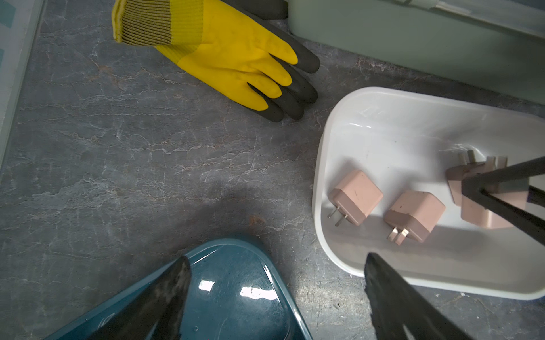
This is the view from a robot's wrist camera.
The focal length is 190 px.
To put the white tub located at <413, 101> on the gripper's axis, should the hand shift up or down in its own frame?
up

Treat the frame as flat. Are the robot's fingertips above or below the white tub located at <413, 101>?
below

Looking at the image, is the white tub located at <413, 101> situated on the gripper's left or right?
right

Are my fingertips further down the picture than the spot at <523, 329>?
no

